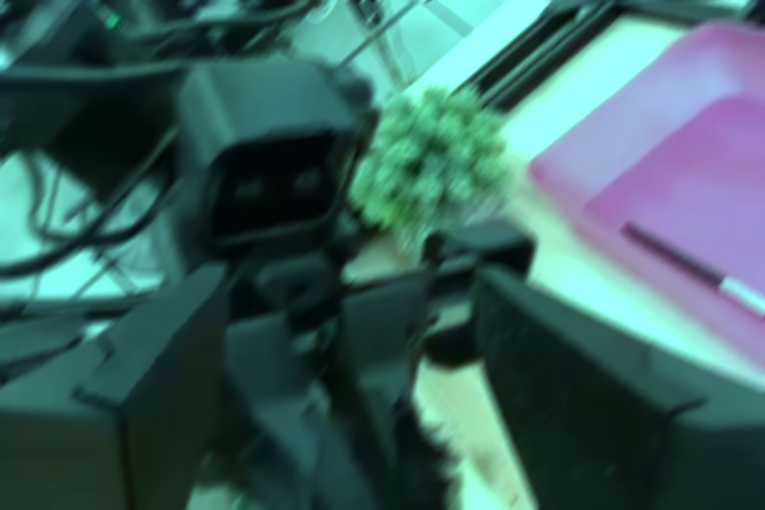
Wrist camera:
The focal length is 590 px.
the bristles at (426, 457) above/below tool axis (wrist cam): 5.4 cm down
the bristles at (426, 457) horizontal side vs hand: Right
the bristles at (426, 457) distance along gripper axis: 1.4 cm
